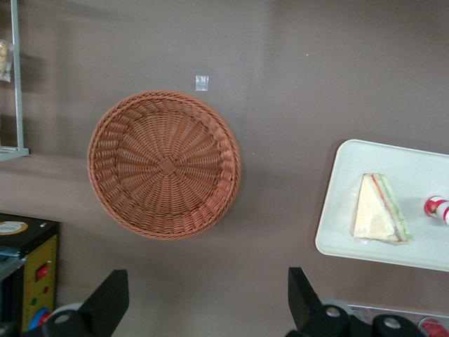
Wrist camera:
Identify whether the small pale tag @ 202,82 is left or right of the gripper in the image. Left
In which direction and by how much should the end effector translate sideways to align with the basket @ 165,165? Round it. Left by 11cm
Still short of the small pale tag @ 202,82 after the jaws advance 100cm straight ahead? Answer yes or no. No
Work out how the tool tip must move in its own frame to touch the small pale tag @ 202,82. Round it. Left by 3cm, then up by 17cm, then forward by 41cm
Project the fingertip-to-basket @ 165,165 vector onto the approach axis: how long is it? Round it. 41cm
